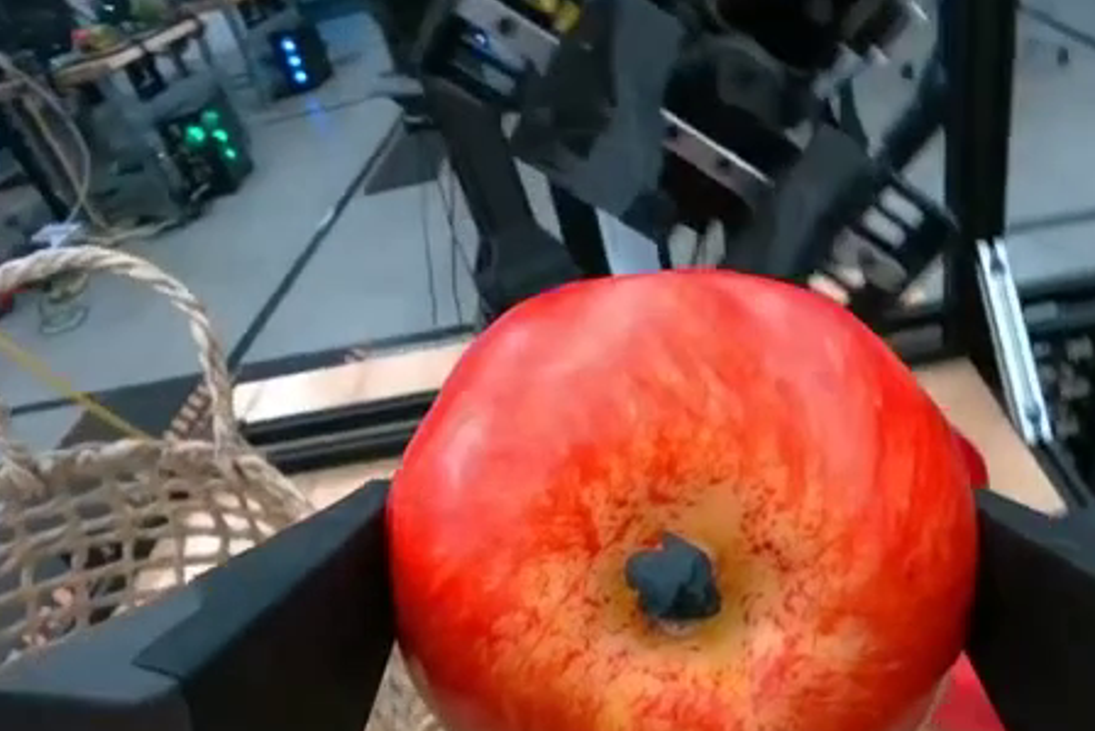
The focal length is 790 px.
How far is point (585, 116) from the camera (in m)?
0.230
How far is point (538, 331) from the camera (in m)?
0.092
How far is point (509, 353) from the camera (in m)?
0.092
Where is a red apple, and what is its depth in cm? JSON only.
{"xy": [683, 504], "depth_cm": 8.3}
